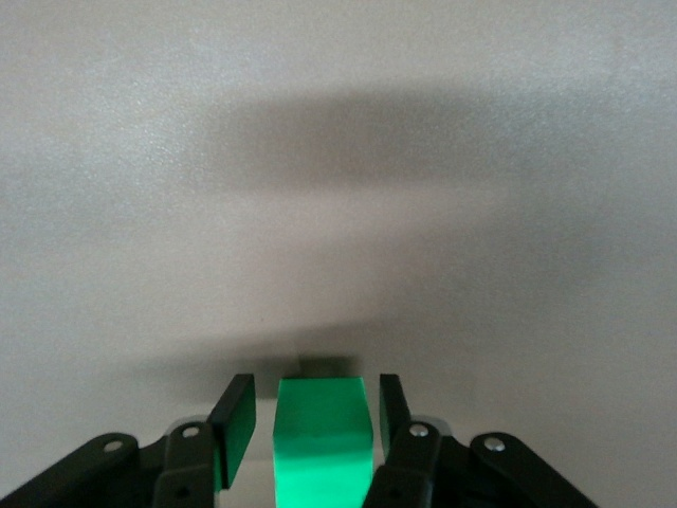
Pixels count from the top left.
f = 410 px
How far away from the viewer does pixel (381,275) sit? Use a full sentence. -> The estimated depth of pixel (381,275) from the camera is 6 in.
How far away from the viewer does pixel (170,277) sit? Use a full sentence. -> The estimated depth of pixel (170,277) from the camera is 6 in.
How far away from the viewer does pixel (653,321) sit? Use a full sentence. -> The estimated depth of pixel (653,321) from the camera is 7 in.
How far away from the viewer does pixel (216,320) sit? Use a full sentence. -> The estimated depth of pixel (216,320) from the camera is 6 in.
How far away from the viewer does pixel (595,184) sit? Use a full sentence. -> The estimated depth of pixel (595,184) from the camera is 6 in.
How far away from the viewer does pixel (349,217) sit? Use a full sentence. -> The estimated depth of pixel (349,217) from the camera is 6 in.
